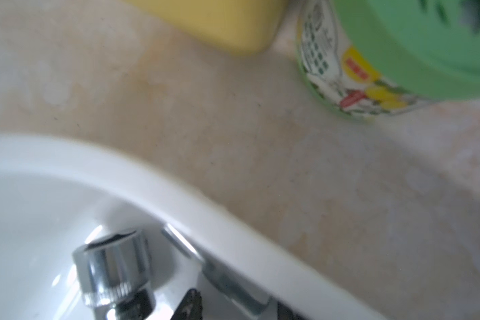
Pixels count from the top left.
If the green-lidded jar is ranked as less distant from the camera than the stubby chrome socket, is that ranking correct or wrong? correct
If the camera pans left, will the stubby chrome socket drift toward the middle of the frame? yes
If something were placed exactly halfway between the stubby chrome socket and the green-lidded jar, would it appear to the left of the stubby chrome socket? no
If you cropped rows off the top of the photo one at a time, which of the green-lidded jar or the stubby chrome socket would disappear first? the green-lidded jar
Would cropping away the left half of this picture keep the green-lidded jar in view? yes
